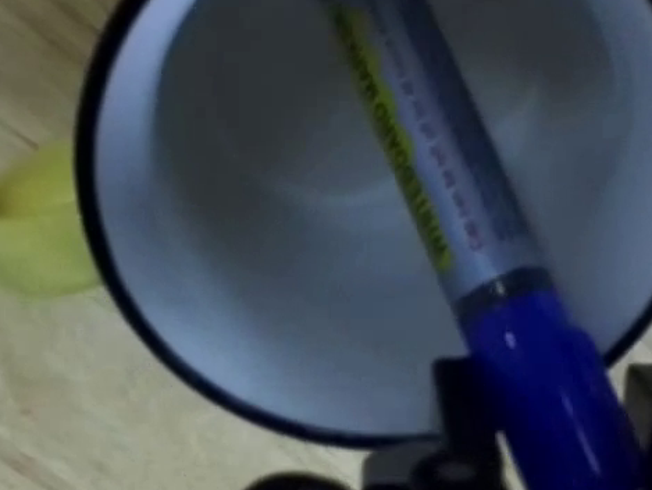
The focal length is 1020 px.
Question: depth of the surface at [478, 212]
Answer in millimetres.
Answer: 167 mm.

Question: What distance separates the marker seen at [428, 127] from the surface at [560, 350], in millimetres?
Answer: 44 mm.

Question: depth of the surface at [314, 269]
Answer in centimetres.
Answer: 21.8 cm.

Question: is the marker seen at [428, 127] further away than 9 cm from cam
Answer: Yes.

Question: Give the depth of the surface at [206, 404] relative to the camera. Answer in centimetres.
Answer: 27.5 cm.

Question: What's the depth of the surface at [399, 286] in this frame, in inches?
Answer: 8.6 in.

